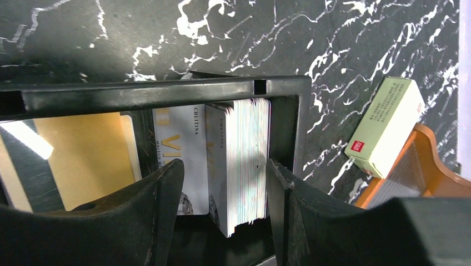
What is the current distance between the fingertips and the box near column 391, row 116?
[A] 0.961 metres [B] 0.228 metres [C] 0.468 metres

B

